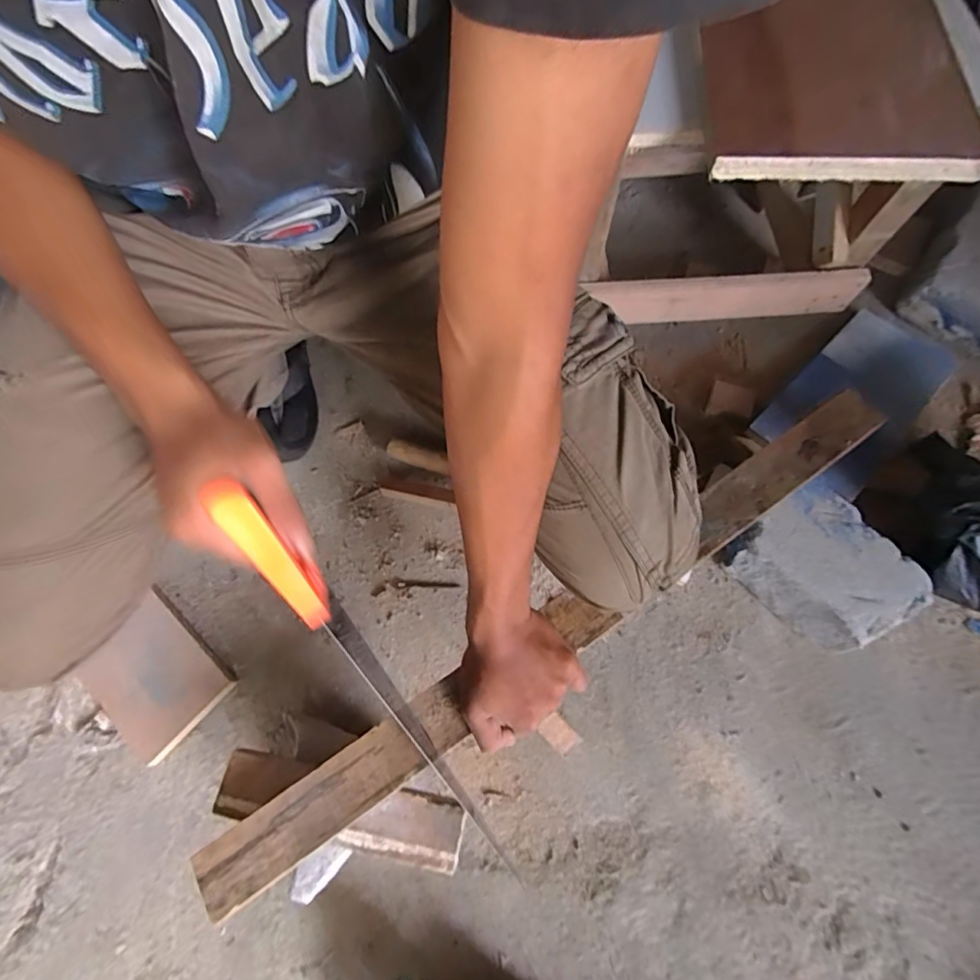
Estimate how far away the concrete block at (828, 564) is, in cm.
54.4
